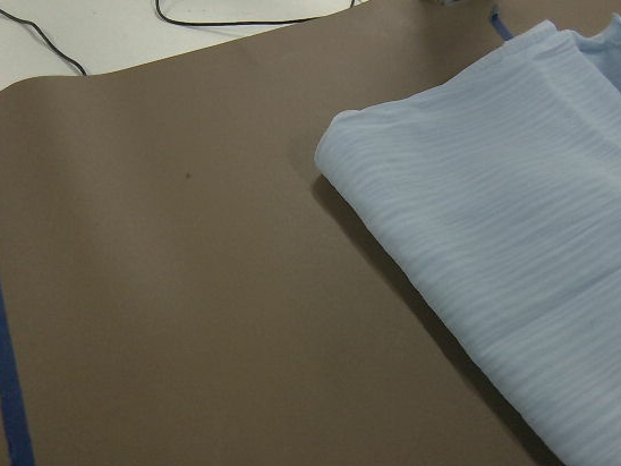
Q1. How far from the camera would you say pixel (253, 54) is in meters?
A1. 0.402 metres, roughly.

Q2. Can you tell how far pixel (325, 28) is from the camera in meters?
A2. It's about 0.424 metres away.

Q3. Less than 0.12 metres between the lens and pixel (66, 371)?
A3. no

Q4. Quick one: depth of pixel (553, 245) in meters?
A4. Roughly 0.300 metres.

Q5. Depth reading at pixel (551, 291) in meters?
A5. I'd say 0.282 metres.

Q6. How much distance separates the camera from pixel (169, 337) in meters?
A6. It's 0.269 metres away.

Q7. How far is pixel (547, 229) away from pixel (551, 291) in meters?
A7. I'd say 0.044 metres.

